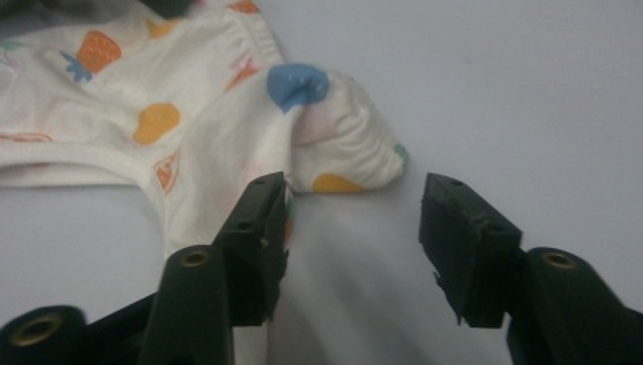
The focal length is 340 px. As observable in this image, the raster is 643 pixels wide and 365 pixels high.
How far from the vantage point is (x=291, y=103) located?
0.402 ft

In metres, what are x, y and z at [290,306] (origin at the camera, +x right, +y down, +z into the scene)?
(-0.012, 0.050, 0.136)

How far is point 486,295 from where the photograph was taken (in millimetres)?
74

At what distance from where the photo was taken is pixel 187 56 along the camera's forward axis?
18.5 centimetres

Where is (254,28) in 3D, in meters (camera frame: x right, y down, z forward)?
(-0.037, -0.085, 0.187)

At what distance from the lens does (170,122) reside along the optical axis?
17.2 centimetres

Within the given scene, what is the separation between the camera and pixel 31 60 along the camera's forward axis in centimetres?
18.0

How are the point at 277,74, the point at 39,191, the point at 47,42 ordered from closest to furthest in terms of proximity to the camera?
1. the point at 277,74
2. the point at 39,191
3. the point at 47,42

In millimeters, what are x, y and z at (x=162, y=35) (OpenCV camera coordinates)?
(-91, -84, 192)

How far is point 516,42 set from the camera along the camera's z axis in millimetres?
210

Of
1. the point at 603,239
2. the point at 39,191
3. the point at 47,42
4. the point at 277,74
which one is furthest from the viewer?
the point at 47,42

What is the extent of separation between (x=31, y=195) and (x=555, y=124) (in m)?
0.269

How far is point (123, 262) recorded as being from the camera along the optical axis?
0.147 m

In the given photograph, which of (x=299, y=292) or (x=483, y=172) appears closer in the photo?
(x=299, y=292)

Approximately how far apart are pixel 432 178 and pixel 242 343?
0.239ft

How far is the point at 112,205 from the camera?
6.34 inches

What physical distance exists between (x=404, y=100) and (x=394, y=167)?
0.056 metres

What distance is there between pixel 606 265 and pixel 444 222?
4.14 inches

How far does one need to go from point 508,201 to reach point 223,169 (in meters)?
0.127

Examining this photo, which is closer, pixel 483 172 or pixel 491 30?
pixel 483 172

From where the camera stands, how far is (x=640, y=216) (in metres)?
0.151

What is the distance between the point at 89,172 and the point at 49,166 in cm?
2.1
